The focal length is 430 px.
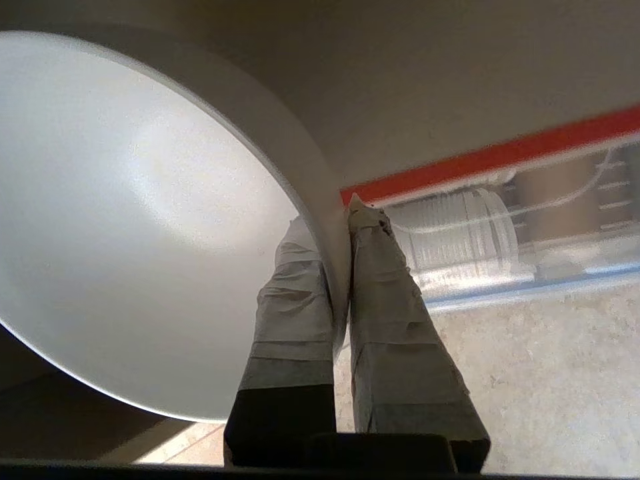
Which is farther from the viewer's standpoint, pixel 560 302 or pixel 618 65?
pixel 560 302

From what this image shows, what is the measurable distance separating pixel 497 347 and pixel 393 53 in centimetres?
55.5

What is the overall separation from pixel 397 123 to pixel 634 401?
587 mm

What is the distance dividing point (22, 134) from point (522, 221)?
33.9cm

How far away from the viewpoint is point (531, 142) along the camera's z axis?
151 mm

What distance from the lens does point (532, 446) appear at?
23.91 inches

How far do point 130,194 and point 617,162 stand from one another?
0.329 metres

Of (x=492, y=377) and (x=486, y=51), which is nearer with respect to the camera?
(x=486, y=51)

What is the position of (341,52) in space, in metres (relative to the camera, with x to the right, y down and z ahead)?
(0.009, -0.079, 0.181)

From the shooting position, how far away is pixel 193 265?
0.523ft

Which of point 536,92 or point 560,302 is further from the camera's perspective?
point 560,302

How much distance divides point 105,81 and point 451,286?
30.5 cm

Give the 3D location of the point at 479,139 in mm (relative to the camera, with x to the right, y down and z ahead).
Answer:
(58, -36, 158)

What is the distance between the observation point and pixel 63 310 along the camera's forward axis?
142mm

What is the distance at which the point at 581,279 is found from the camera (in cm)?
31.9

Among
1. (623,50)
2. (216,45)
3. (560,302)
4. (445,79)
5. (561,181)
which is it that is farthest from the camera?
(560,302)

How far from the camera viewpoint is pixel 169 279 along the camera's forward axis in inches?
6.15

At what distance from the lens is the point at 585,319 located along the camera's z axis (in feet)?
1.888

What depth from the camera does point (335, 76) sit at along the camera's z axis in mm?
183

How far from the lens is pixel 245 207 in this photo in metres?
0.156

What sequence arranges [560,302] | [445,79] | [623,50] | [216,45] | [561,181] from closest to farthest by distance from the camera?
1. [623,50]
2. [445,79]
3. [216,45]
4. [561,181]
5. [560,302]

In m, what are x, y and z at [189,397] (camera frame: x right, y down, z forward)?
(-0.043, 0.052, 0.138)
